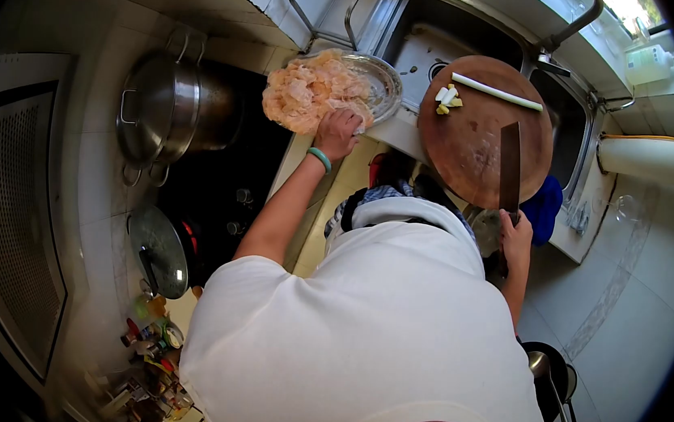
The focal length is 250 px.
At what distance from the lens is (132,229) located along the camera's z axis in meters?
0.65

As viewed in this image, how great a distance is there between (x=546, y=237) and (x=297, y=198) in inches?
26.78

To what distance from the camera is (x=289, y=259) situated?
4.966ft

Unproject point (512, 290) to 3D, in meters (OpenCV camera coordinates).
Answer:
(0.300, 0.139, 0.331)

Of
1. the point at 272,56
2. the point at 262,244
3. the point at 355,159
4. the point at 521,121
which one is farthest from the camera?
the point at 355,159

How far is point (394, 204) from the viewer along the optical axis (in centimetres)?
42.2

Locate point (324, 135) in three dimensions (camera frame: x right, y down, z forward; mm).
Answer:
(-25, -157, 506)

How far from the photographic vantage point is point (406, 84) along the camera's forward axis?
72.5 centimetres

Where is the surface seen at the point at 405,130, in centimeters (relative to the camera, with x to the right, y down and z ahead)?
(16.7, -19.3, 57.0)

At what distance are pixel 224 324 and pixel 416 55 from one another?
883mm

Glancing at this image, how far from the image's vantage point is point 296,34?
19.47 inches

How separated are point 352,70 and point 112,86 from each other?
0.72 meters

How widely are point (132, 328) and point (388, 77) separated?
4.624 feet

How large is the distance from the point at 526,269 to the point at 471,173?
0.25 m

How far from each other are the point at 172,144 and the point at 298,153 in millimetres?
318

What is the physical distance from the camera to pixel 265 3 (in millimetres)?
333

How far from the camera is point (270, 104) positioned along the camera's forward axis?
0.57 m

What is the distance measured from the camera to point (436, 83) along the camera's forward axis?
477 mm

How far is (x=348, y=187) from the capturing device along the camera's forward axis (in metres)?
1.49

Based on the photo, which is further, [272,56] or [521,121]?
[272,56]

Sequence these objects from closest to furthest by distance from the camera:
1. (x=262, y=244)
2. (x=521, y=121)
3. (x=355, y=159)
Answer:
(x=262, y=244)
(x=521, y=121)
(x=355, y=159)

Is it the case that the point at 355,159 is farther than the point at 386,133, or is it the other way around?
the point at 355,159
